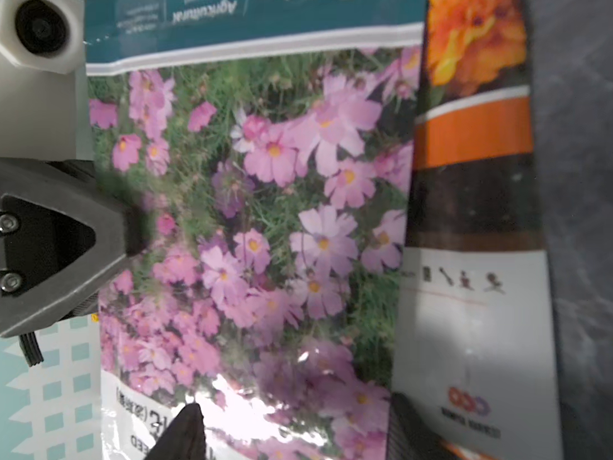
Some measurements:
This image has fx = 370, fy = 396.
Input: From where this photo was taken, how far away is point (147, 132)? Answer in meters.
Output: around 0.121 meters
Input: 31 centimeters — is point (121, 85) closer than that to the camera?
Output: yes
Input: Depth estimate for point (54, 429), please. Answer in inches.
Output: around 28.3 inches
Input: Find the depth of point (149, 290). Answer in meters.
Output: around 0.132 meters
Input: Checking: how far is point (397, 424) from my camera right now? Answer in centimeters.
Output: around 8.8 centimeters
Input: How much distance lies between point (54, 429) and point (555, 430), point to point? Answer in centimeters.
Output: around 90.5 centimeters
